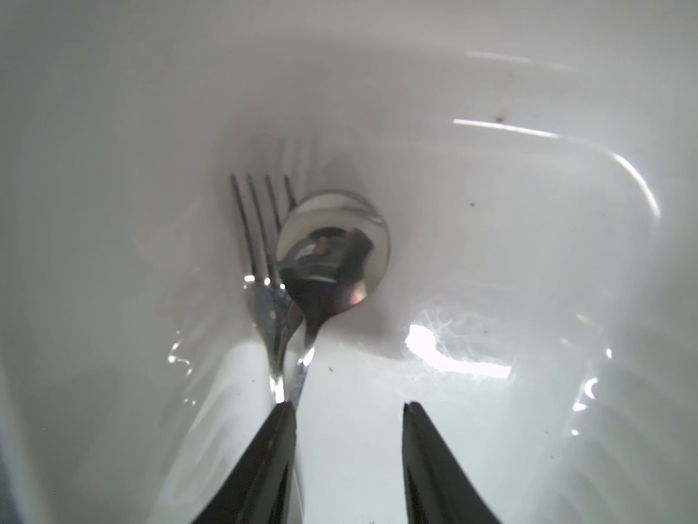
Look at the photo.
**Distance from camera: which is greater, the point at (271, 332) or the point at (284, 166)?**
point at (271, 332)

**Distance of the point at (637, 215) relative to the point at (250, 174) (millimetres)?**
118

**Work out how far the point at (250, 174) is from the camera's viewpoint. (in millimetres)**
92

